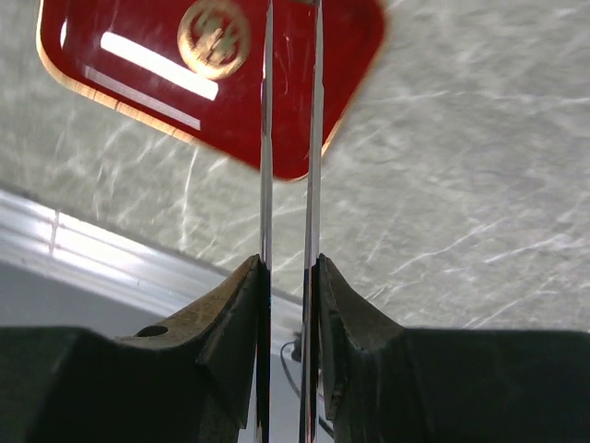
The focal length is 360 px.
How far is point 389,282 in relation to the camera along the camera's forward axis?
16.36 inches

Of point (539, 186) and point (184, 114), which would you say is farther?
point (539, 186)

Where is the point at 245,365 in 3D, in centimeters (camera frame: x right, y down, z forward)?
(-1.6, 4.2, 10.5)

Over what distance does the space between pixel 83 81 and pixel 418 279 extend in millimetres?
381

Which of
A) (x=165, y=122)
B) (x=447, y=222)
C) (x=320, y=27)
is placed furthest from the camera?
(x=447, y=222)

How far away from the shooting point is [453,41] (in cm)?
29.2

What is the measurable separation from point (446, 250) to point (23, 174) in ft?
1.439

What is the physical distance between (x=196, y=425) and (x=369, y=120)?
0.297m

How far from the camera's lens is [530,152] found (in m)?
0.338

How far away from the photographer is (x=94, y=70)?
29.8 centimetres

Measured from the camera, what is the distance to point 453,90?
0.311m

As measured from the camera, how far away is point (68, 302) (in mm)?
428

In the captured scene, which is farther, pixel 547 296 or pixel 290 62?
pixel 547 296

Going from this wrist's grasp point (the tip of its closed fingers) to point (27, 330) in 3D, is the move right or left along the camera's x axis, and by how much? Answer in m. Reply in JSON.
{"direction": "left", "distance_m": 0.021}

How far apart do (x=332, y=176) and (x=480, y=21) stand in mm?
174

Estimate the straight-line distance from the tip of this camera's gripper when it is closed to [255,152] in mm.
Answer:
199

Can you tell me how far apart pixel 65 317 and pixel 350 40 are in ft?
1.466

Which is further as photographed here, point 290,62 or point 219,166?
point 219,166

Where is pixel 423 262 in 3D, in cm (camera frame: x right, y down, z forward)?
(13.5, 4.8, 40.2)

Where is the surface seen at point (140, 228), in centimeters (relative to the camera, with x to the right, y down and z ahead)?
(-17.0, 0.9, 38.1)

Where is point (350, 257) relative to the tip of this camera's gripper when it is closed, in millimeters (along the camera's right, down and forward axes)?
(59, 22, 249)

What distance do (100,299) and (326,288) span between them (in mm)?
409

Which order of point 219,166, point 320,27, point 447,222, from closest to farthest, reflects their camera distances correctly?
point 320,27
point 219,166
point 447,222

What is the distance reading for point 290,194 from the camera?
1.181ft

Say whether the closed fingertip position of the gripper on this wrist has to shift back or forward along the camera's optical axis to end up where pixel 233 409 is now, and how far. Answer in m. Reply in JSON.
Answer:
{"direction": "back", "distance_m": 0.061}

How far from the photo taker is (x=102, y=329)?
0.449m

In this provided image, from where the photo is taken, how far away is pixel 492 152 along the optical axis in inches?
13.31
